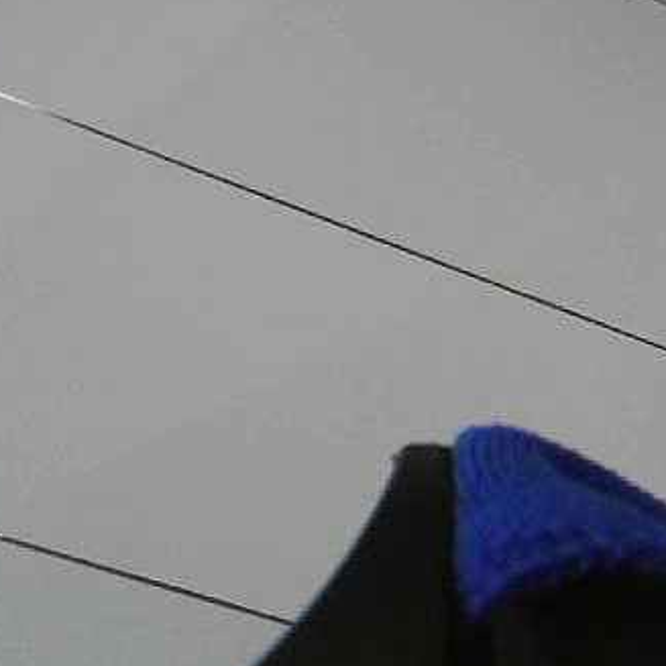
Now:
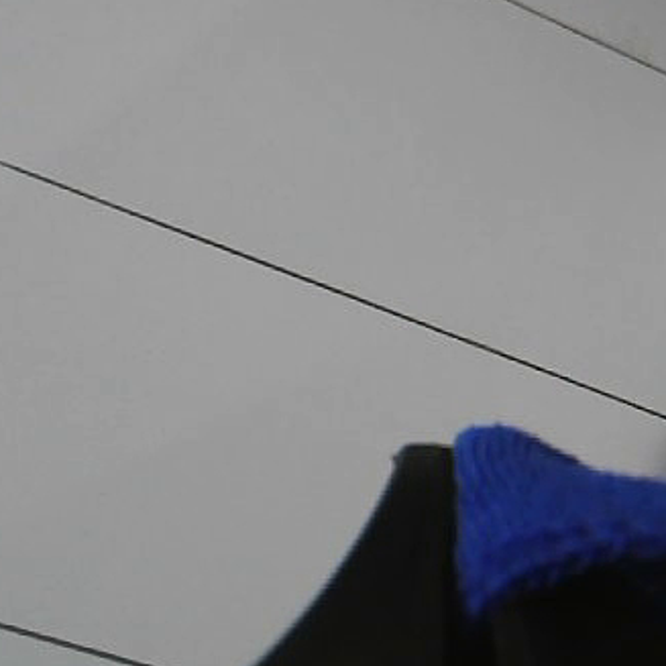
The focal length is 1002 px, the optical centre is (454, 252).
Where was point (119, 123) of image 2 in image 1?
[191, 86]
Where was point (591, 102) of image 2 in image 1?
[651, 61]
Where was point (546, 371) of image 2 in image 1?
[607, 326]
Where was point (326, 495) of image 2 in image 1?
[394, 446]
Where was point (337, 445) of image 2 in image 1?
[403, 397]
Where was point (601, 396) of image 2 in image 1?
[661, 351]
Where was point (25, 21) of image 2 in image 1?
out of view
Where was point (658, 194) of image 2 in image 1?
out of view
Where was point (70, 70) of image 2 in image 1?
[144, 35]
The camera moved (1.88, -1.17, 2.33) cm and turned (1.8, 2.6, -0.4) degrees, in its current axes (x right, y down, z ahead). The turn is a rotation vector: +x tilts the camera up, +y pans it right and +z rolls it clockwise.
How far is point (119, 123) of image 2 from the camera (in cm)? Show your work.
Same point in image 1: (191, 86)
Lens distortion: small
With the camera's turn undone = (191, 86) rotated by (-1.8, -2.6, 0.4) degrees = (144, 114)
Shift in x = 144 - 119 = 25 px
Pixels from centre = 144 - 454 = -310 px
Depth = (focal length * move right - pixels from centre * move ahead) / shift = (1002 * 1.88 - (-310) * 2.33) / 25 = (1883.76 - (-722.3)) / 25 = 2606.06 / 25 = 104.2 cm
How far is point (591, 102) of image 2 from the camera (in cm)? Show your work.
Same point in image 1: (651, 61)
Lens distortion: small
With the camera's turn undone = (651, 61) rotated by (-1.8, -2.6, 0.4) degrees = (604, 96)
Shift in x = 604 - 591 = 13 px
Pixels from centre = 604 - 454 = 150 px
Depth = (focal length * move right - pixels from centre * move ahead) / shift = (1002 * 1.88 - 150 * 2.33) / 13 = (1883.76 - 349.5) / 13 = 1534.26 / 13 = 118.0 cm
